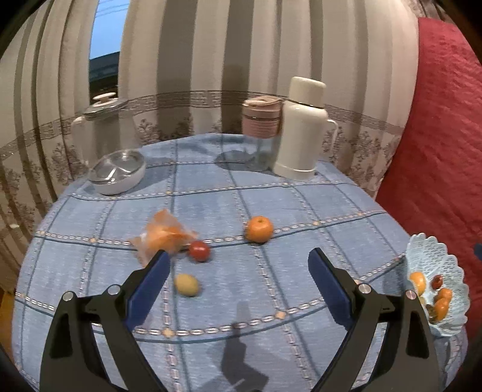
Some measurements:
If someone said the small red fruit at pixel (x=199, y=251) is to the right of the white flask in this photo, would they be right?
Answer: no
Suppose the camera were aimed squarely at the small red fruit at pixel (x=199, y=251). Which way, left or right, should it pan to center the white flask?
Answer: right
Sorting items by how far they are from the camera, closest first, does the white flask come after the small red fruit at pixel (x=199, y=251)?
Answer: yes
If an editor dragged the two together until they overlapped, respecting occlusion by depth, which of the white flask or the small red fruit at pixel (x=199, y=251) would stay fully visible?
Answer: the small red fruit
